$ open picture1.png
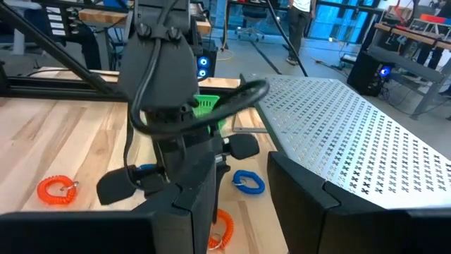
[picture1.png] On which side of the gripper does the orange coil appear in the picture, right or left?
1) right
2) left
2
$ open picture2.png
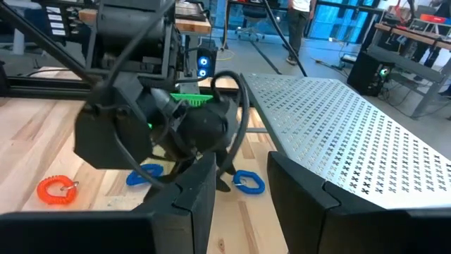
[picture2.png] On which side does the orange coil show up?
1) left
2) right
1
